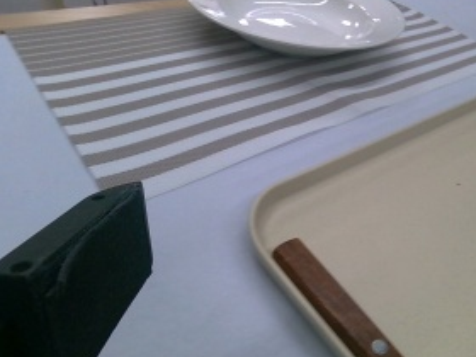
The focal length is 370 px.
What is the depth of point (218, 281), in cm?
17.0
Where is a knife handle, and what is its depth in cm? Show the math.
Pixel: (340, 317)
Edge pixels: (337, 334), (363, 312)
Span in pixels = sqrt((363 - 337)^2 + (334 - 312)^2) = 34 px
Actual span ≈ 1.4 cm
Distance from the camera = focal length * actual span / span in pixels = 370 * 1.4 / 34 = 15.2 cm
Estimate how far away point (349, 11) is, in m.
0.40
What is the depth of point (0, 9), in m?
1.84
